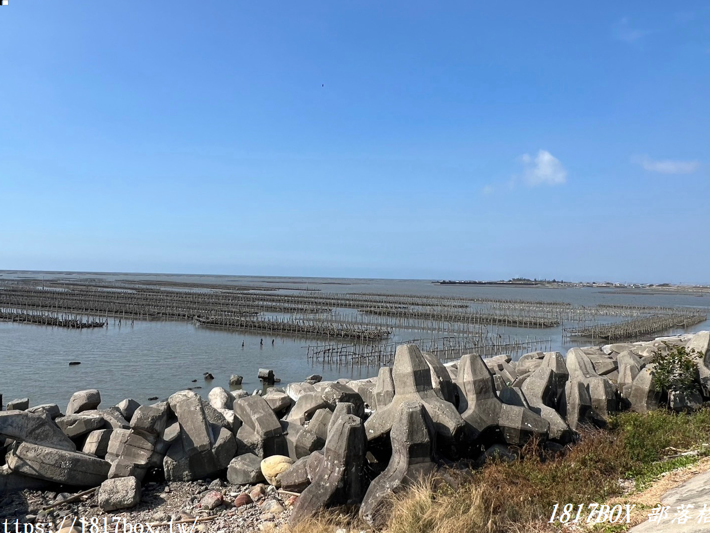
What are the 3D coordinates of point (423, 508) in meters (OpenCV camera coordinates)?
(0.76, 2.70, 5.45)

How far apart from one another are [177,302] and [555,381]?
54.1 meters

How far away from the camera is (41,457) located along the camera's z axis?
7130 millimetres

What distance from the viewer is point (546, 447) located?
777 centimetres

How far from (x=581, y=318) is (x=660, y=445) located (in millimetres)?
48452

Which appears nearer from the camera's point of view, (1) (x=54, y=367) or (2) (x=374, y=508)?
(2) (x=374, y=508)

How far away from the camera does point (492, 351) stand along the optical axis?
2907cm

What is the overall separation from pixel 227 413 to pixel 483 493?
17.9 ft

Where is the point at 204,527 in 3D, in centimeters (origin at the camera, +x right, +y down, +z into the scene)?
(-193, 335, 629)

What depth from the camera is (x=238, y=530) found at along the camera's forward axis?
6149 millimetres

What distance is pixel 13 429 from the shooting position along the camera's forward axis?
7.50 meters

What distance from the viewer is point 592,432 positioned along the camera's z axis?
338 inches

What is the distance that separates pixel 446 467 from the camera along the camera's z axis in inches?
257

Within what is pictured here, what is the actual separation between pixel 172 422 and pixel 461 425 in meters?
4.97

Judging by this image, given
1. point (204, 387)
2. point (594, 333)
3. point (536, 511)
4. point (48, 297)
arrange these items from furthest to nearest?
point (48, 297)
point (594, 333)
point (204, 387)
point (536, 511)

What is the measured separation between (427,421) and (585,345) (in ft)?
99.2

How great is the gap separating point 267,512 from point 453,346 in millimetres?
25328

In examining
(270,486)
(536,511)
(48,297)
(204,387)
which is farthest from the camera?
(48,297)

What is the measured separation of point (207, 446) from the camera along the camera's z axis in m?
7.93

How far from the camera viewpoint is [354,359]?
1034 inches

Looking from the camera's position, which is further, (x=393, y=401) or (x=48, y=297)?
(x=48, y=297)

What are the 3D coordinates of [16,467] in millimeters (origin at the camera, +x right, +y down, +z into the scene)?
(-4908, 2918, 7099)

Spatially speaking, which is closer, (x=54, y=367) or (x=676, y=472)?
(x=676, y=472)
